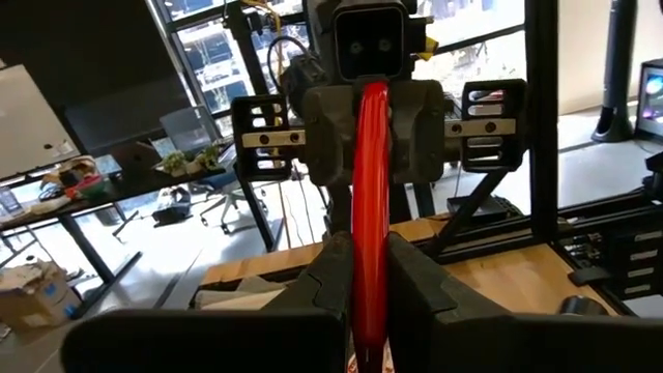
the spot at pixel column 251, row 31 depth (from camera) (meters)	0.95
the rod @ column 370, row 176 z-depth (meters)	0.10
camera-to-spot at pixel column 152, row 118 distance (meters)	3.05
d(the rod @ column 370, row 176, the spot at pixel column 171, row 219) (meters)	3.71
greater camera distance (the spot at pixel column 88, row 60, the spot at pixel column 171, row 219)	spot at pixel column 171, row 219
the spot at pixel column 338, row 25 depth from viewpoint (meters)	0.20
